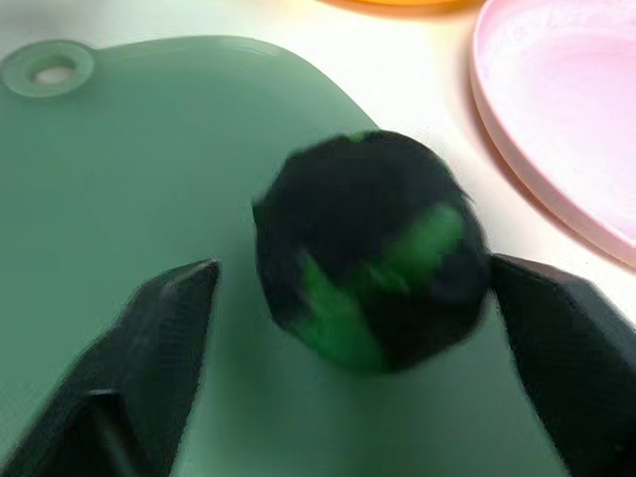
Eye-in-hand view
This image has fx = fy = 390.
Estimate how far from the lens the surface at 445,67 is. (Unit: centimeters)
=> approx. 20.4 centimeters
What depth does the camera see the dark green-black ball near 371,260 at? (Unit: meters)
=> approx. 0.080 meters
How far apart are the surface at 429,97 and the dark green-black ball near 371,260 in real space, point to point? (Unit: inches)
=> approx. 5.6 inches
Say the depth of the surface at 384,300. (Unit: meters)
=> approx. 0.081 meters
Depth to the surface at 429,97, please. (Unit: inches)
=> approx. 7.6 inches
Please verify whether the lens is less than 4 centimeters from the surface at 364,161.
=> no
